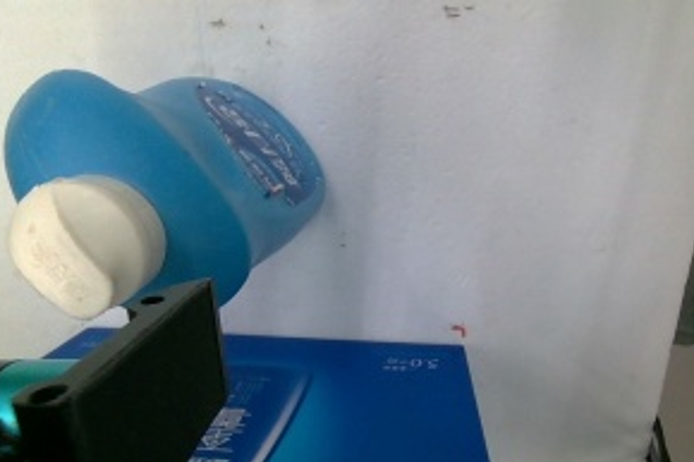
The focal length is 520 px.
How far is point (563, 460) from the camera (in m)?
0.379
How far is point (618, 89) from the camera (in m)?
0.295
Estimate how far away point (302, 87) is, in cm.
29.1
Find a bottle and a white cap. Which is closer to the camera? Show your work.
Bottle: pixel (166, 175), depth ≈ 14.3 cm
White cap: pixel (84, 226), depth ≈ 11.8 cm
Depths: 11.8 < 14.3
Closer to the camera: white cap
